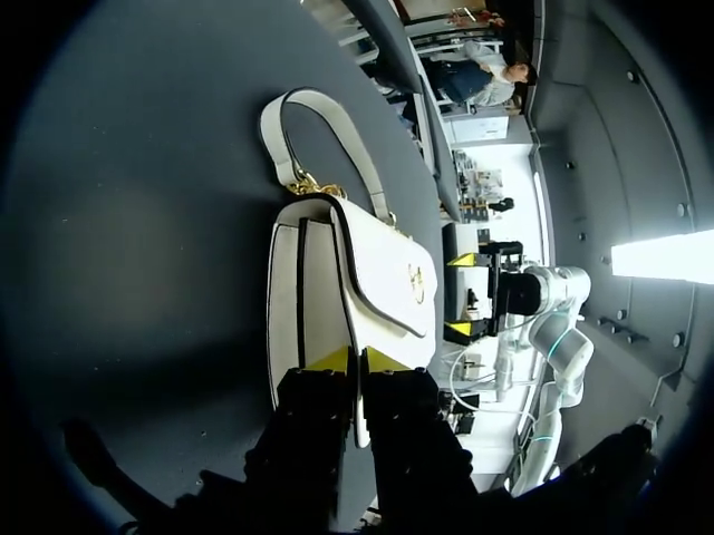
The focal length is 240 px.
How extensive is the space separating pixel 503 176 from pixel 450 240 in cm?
442.0

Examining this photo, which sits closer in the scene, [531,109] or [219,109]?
[219,109]

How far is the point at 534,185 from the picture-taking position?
402.2 centimetres

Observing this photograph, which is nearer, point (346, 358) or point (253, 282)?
point (346, 358)

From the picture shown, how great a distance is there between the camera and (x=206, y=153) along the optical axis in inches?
3.63

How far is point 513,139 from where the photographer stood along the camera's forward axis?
382.6 centimetres

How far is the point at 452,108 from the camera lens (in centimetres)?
362.7

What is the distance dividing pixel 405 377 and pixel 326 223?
0.086 meters

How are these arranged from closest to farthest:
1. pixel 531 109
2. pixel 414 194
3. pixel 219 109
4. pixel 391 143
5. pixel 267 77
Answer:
pixel 219 109 < pixel 267 77 < pixel 391 143 < pixel 414 194 < pixel 531 109

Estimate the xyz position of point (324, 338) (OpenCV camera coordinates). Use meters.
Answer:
(-0.017, 0.038, 0.118)

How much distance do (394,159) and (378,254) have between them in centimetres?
28.6

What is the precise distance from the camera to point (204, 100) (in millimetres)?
84

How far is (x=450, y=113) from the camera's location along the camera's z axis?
3.743m

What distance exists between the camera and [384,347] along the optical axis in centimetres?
12.8

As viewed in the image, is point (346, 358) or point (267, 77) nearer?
point (346, 358)

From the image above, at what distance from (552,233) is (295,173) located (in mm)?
5306

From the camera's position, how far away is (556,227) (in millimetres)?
3467

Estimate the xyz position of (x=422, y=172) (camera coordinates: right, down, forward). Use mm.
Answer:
(170, -242, 566)

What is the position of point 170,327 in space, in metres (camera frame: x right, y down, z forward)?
(-0.081, 0.027, 0.076)

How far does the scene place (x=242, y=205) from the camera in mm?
116

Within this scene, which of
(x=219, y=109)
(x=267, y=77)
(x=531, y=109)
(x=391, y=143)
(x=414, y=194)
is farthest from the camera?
(x=531, y=109)

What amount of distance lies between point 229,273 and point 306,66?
0.196m

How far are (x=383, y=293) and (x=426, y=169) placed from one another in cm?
63.0
